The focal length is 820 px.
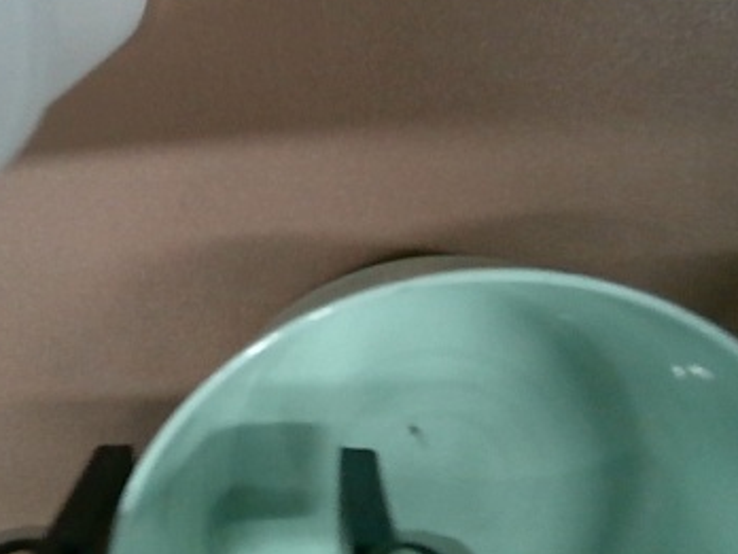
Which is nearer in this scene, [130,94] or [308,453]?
[130,94]

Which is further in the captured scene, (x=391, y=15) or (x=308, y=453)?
(x=308, y=453)

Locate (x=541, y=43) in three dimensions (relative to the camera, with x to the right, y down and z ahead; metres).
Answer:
(0.031, -0.043, 0.151)

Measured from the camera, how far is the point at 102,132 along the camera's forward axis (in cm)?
14.9

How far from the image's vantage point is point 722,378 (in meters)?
0.138

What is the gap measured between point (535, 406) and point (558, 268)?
2.7 centimetres

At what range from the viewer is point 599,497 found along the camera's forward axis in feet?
0.559

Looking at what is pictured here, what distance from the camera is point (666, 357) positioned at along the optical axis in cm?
14.7

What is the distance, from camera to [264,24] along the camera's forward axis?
0.477ft

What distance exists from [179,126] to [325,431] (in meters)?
0.067

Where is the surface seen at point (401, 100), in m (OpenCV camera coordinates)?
(0.006, -0.033, 0.152)

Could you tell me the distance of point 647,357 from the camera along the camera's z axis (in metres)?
0.151

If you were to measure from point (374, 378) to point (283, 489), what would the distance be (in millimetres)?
31

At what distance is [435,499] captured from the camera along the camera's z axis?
17.4cm

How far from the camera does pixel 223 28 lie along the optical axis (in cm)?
14.5

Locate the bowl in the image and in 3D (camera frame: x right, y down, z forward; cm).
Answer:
(554,485), at (3.7, 4.1, 17.2)
